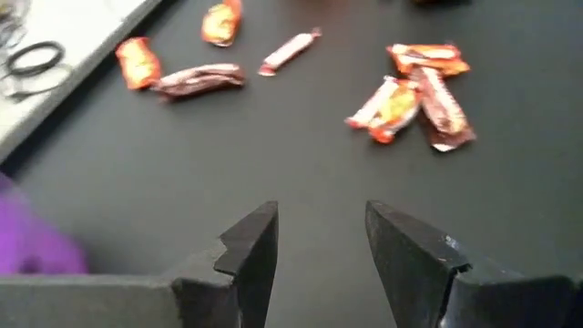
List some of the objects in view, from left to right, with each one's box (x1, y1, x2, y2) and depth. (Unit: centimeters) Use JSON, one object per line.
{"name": "purple object", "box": [0, 173, 88, 276], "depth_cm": 18.2}
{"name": "black hair tie", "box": [5, 41, 65, 77], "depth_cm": 173.0}
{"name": "orange candy wrapper", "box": [116, 37, 161, 89], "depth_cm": 34.2}
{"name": "brown candy bar", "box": [150, 64, 245, 97], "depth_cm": 32.2}
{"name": "orange candy wrapper", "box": [201, 0, 242, 47], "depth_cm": 36.9}
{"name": "orange candy wrapper", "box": [368, 80, 420, 144], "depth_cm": 28.0}
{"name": "orange candy wrapper", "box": [387, 44, 470, 77], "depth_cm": 31.3}
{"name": "brown candy bar", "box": [410, 67, 476, 152], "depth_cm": 27.3}

